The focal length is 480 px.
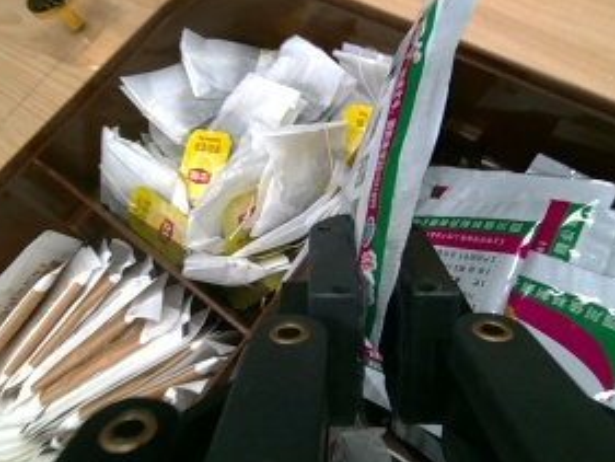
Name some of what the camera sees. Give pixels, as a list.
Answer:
- white sachet (410, 110)

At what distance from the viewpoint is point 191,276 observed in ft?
0.56

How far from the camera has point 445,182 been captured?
19.6cm

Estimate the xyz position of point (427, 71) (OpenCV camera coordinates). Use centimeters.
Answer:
(2.0, -2.6, 7.6)

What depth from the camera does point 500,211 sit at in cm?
16.8

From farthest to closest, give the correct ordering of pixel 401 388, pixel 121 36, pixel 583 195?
pixel 121 36 > pixel 583 195 > pixel 401 388

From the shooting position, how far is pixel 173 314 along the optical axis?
0.18 meters

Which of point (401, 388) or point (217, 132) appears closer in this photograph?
point (401, 388)

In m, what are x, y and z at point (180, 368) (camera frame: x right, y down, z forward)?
(-0.041, 0.045, 0.156)

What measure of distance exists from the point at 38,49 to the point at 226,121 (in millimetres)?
202

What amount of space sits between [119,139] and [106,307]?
71 millimetres

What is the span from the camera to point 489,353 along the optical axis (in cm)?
6.5

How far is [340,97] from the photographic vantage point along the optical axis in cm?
19.7

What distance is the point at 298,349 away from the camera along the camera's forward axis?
66mm

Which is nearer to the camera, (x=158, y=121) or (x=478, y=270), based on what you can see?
(x=478, y=270)

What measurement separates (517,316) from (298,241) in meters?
0.08

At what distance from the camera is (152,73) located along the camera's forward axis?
0.22 m

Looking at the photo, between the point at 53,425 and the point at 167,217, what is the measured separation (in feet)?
0.27
